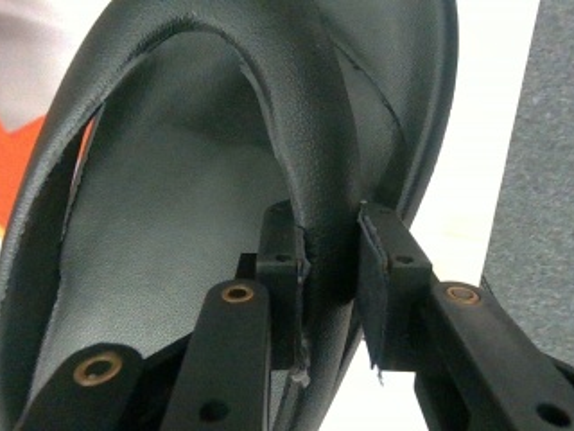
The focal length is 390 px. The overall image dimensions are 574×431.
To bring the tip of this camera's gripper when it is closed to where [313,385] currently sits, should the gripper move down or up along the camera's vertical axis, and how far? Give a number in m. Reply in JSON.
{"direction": "down", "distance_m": 0.034}

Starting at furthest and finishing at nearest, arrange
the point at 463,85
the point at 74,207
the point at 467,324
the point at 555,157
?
the point at 555,157
the point at 463,85
the point at 74,207
the point at 467,324

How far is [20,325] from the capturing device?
0.318ft

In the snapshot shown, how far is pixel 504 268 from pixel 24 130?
0.934m

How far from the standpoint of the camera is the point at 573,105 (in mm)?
848

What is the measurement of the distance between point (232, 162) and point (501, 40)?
0.811ft

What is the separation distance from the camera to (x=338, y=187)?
0.286 feet

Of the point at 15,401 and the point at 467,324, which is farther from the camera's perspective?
the point at 15,401

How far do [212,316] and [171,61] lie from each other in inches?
2.95

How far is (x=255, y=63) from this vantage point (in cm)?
8.1

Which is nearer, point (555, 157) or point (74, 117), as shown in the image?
point (74, 117)

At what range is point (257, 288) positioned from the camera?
73 millimetres

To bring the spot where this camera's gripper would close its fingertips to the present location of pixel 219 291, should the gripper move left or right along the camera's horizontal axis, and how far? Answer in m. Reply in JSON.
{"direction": "left", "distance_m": 0.021}

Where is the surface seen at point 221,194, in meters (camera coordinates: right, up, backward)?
(-0.019, 0.006, -0.115)

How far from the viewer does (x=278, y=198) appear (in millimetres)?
113

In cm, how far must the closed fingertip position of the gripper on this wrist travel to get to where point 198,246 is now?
3.6

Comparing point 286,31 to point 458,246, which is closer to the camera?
point 286,31

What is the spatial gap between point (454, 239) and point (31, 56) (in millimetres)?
313

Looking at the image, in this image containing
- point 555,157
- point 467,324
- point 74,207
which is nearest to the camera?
point 467,324

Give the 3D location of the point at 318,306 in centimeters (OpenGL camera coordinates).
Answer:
(0.7, -2.1, -8.9)

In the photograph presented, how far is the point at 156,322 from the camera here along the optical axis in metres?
0.113

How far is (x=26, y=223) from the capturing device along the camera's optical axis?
9.1 centimetres

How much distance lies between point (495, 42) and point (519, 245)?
73.0cm

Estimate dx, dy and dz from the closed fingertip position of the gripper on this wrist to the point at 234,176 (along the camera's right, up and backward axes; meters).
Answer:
(-0.025, 0.018, -0.002)

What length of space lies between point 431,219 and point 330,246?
200mm

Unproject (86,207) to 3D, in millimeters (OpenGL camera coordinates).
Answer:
(-57, 2, -111)

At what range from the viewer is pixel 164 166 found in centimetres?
11.5
